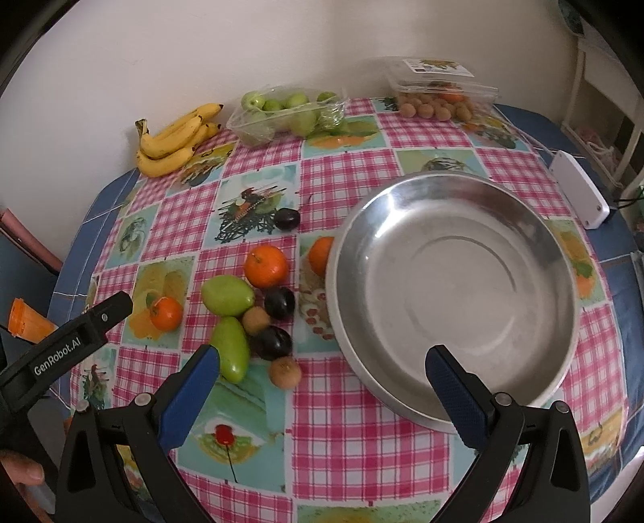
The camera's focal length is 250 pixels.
Prompt: Find the distance between the plum at (274, 341) and the camera. [centimeters] Leave out the unit.
Response: 18

Prompt: Set the gripper width for the plum at (274, 341): how wide is it? [centimeters] Leave out the unit.
Response: 3

Prompt: Which is the more faraway one, the empty bowl at (463, 295) or the table at (362, 451)?
Response: empty bowl

Prompt: what is distance between the table at (362, 451) and the plum at (274, 341)
[centimeters] Leave out the unit.
Response: 11

